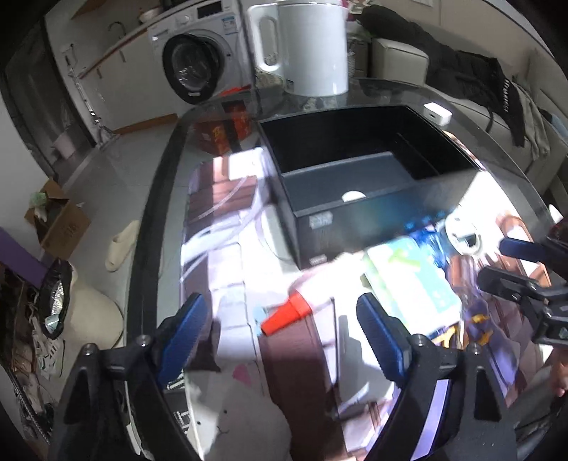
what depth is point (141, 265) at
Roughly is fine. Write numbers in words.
Twenty centimetres.
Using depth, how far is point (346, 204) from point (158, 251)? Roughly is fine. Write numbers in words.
Twenty centimetres.
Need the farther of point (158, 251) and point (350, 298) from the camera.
Point (158, 251).
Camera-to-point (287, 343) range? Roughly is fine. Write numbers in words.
Fourteen centimetres.
